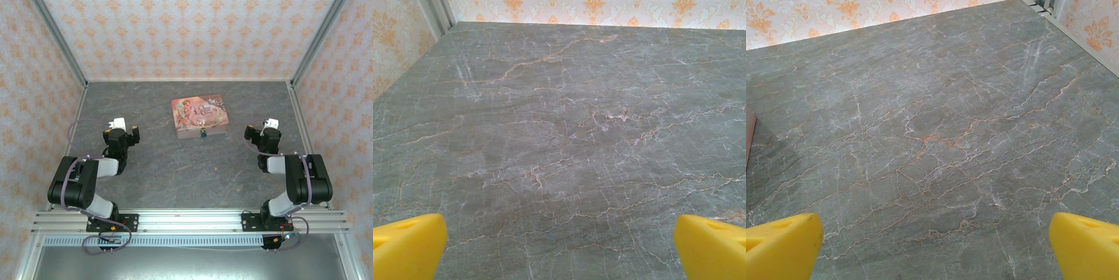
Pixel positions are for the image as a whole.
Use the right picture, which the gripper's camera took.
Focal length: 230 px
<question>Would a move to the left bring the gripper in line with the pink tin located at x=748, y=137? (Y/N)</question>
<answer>Y</answer>
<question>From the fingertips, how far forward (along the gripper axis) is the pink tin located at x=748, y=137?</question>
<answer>~5.4 in</answer>
